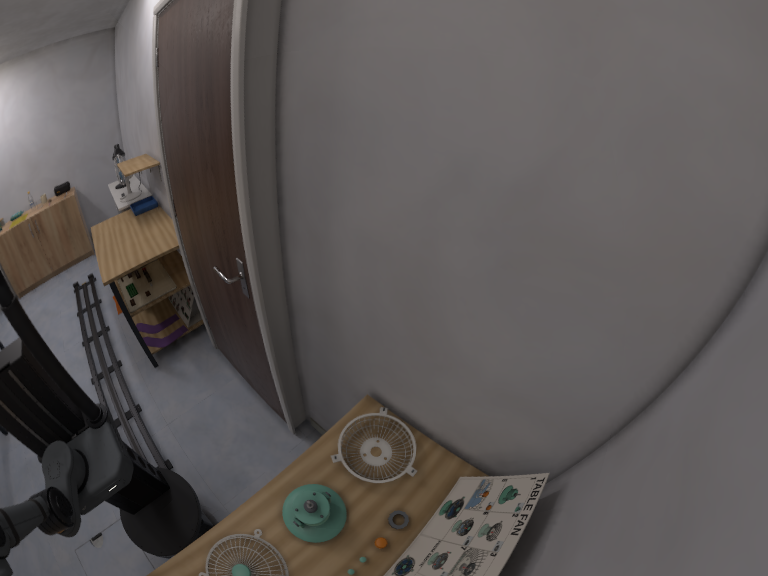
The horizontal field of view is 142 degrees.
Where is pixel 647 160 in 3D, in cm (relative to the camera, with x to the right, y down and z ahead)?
(34.3, -16.6, 27.5)

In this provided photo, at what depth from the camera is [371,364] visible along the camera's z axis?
0.89 metres

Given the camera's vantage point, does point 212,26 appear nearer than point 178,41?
Yes

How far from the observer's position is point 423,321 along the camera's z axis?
67.4cm

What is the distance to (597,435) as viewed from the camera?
19.36 inches

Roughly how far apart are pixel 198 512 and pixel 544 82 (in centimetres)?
169.5

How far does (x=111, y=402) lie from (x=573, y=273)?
2.42 meters

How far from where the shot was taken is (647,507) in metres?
0.23

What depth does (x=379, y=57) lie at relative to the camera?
0.44 metres

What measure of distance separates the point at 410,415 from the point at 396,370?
18.4 cm

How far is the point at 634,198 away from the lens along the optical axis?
30.9cm

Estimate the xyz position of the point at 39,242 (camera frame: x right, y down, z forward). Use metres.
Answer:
(-3.732, -0.493, 1.808)

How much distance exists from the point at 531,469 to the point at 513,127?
0.80 meters

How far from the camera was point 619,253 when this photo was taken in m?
0.35

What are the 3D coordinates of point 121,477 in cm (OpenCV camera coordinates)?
(-71.3, 51.4, 50.8)

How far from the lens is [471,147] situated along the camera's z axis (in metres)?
0.43

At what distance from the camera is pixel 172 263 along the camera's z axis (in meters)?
1.84

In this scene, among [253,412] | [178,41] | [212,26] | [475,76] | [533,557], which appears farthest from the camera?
[253,412]

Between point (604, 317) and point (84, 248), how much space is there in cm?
430.5

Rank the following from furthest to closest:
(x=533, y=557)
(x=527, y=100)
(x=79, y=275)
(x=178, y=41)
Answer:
(x=79, y=275) → (x=178, y=41) → (x=533, y=557) → (x=527, y=100)

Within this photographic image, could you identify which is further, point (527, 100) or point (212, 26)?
point (212, 26)

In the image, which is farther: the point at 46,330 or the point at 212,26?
the point at 46,330

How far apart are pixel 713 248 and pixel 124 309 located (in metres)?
2.24
